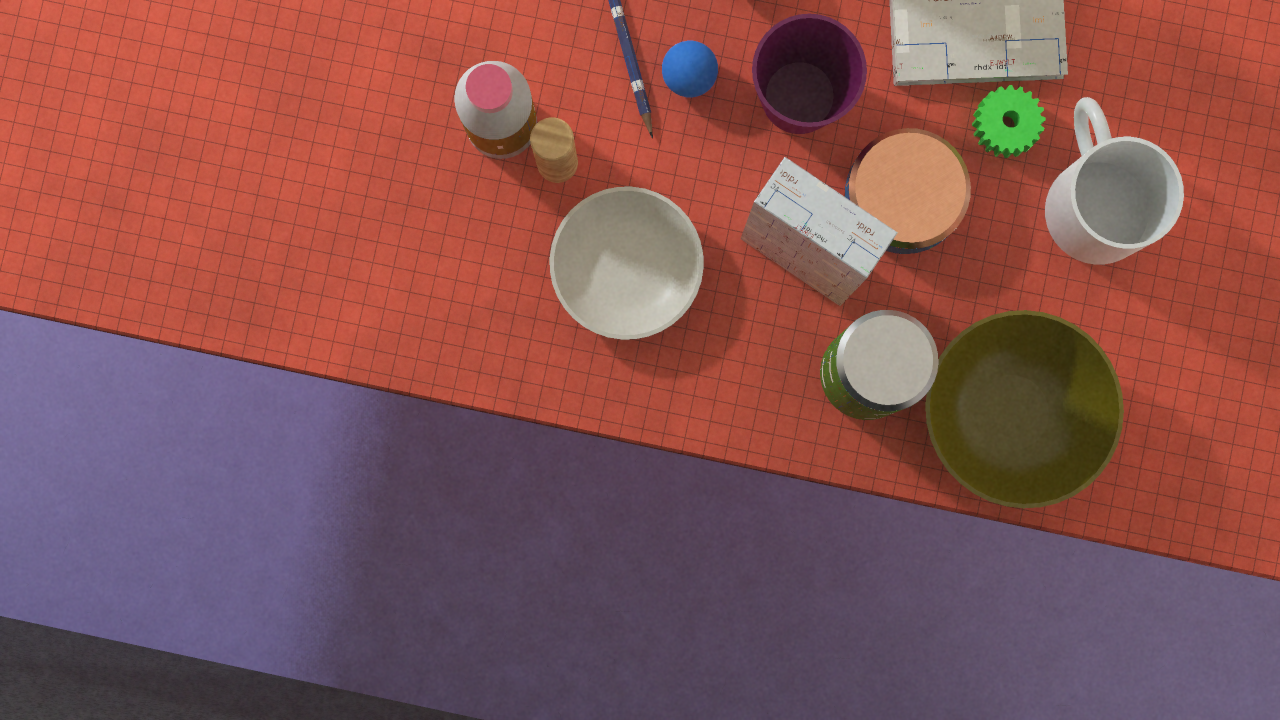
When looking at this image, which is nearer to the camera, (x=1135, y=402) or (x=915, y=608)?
(x=1135, y=402)

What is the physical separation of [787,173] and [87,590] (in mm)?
1150

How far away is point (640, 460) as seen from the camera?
2082mm

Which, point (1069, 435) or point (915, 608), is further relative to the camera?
point (915, 608)

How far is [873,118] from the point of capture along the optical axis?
54.63 inches

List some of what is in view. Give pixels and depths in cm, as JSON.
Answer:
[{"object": "gear", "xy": [1015, 110], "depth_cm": 136.7}, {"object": "bottle", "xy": [496, 109], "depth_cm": 127.2}]

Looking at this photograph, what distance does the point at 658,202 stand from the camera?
1.362 m

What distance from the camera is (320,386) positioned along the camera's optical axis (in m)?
2.088

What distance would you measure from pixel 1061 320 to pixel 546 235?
1.192 feet

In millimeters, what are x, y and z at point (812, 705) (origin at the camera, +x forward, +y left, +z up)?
(2061, -183, -367)

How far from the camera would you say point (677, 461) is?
6.830 ft

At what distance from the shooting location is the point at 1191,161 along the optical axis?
4.545 ft

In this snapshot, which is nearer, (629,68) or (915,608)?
(629,68)

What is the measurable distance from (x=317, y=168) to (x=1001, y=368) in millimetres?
505

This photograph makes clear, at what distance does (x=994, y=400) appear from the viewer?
1367mm

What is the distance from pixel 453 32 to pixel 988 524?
94.5 centimetres

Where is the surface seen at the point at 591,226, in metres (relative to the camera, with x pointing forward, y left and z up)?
(1.373, 0.034, 0.094)

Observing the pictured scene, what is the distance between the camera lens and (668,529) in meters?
2.076
